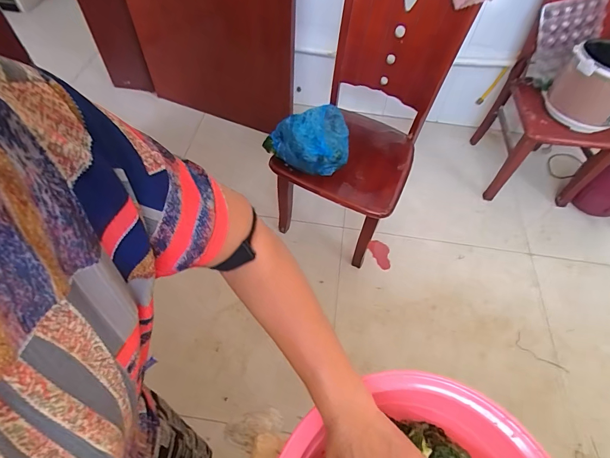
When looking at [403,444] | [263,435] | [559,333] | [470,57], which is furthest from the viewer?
[470,57]

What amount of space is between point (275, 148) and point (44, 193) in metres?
1.023

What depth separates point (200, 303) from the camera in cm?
136.2

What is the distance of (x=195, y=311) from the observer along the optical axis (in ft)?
4.404

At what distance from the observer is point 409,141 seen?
4.374 ft

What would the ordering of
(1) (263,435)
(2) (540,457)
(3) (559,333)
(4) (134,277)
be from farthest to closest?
1. (3) (559,333)
2. (1) (263,435)
3. (2) (540,457)
4. (4) (134,277)

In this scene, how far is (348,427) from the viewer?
339 mm

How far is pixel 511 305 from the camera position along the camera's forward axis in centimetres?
145.9

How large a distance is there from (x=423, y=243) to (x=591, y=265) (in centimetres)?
75.9

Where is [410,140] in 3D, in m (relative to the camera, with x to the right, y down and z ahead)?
(0.390, -0.329, 1.341)

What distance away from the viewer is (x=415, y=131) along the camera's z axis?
1333mm

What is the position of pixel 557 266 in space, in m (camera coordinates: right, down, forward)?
(1.125, 0.168, 1.614)

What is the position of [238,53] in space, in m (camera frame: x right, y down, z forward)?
(-0.290, -0.772, 1.591)

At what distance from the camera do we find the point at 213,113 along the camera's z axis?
6.817ft

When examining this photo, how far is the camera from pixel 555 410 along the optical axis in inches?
49.34

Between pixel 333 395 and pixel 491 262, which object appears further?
pixel 491 262

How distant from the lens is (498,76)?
1.827 m

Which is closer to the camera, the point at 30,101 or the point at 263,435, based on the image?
the point at 30,101

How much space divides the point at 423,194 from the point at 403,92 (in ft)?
1.994

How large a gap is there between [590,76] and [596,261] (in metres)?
0.836

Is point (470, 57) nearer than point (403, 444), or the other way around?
point (403, 444)

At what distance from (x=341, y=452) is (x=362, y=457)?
22 mm

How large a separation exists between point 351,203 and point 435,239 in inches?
26.54
